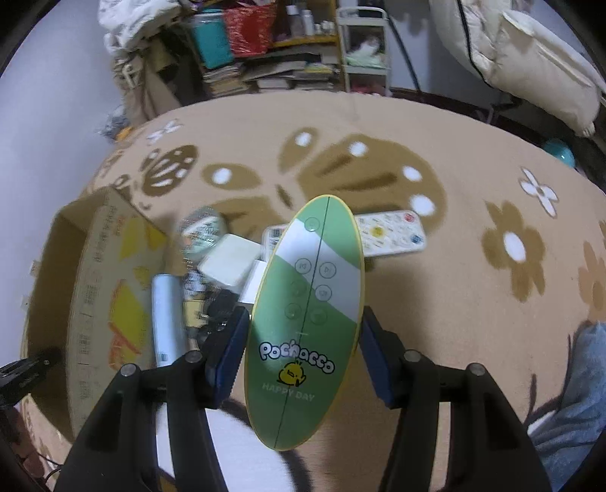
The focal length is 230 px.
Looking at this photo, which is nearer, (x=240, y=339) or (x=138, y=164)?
(x=240, y=339)

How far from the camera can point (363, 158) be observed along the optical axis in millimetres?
252

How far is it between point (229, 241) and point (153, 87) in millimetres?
1195

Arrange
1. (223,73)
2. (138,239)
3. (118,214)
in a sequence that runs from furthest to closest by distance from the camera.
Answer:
1. (223,73)
2. (138,239)
3. (118,214)

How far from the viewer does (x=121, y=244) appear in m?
0.17

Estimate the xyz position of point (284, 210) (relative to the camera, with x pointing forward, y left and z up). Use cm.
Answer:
(24.3, 1.8, 4.3)

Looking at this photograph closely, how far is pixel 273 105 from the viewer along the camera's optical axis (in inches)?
14.05

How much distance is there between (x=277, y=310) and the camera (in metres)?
0.11

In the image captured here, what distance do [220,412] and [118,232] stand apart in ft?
0.61

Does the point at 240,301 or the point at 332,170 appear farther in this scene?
the point at 332,170

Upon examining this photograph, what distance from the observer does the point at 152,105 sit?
857mm

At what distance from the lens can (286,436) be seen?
0.09 meters

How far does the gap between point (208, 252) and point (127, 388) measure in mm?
174

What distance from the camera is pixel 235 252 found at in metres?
0.21

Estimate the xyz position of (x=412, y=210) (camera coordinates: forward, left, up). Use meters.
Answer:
(0.214, -0.112, 0.041)

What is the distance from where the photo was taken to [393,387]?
0.211ft

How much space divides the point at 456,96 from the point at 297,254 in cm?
140.0

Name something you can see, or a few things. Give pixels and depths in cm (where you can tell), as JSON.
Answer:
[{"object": "silver tube", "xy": [166, 318], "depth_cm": 18.8}, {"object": "white remote", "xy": [394, 233], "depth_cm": 19.1}, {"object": "big cream cushion", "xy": [530, 56]}, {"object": "white square block", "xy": [229, 260], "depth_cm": 20.0}]
